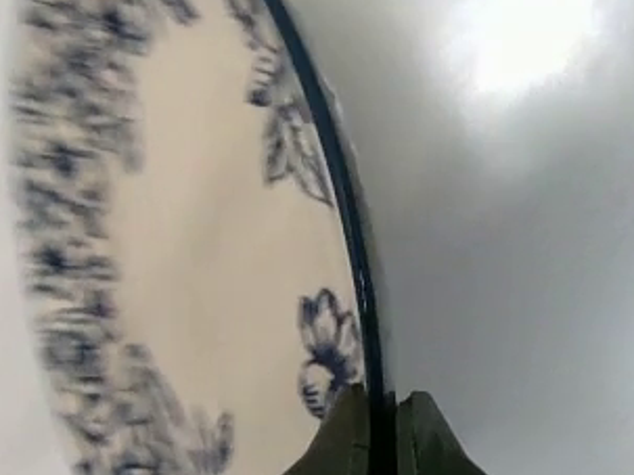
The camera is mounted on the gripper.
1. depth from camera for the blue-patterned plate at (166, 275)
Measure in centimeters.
The blue-patterned plate at (166, 275) sits about 22.5 cm away.
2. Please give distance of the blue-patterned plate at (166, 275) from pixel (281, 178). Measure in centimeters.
Just about 6.0 cm.
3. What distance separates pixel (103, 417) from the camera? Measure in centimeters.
About 24.8 cm from the camera.
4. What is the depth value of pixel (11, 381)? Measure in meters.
0.324 m.
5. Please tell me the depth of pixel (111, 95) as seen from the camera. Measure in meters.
Around 0.225 m.
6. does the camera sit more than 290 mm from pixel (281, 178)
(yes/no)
No.
